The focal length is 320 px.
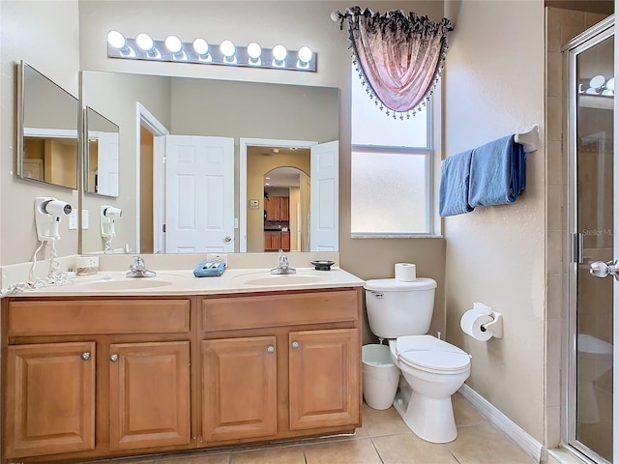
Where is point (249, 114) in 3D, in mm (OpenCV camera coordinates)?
(-389, -757, 2078)

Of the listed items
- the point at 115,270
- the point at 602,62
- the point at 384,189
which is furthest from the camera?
the point at 384,189

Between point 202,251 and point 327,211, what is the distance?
846mm

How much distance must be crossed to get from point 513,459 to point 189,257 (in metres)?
2.02

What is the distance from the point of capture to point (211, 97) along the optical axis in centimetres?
205

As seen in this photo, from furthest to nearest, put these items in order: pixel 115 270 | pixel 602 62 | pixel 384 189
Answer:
pixel 384 189
pixel 115 270
pixel 602 62

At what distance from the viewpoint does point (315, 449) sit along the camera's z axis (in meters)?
1.60

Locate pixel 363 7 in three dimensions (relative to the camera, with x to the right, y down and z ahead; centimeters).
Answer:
(36, -152, 218)

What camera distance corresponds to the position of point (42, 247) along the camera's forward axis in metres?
1.60

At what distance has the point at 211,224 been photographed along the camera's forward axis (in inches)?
81.0

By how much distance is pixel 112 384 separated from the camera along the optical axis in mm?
1427

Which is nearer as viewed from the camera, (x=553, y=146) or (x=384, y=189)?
(x=553, y=146)

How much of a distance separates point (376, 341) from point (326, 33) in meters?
2.11

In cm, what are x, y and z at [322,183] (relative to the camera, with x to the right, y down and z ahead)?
(9, -32, 214)

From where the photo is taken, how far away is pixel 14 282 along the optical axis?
1431 mm

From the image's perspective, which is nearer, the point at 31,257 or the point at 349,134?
the point at 31,257

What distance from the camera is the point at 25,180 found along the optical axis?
1499 mm

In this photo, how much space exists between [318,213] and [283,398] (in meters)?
1.11

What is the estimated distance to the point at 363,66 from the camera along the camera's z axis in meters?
2.11

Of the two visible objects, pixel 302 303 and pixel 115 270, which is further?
pixel 115 270

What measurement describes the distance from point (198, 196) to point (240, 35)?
1.08 metres

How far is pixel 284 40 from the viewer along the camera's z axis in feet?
6.97

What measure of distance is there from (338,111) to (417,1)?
962mm
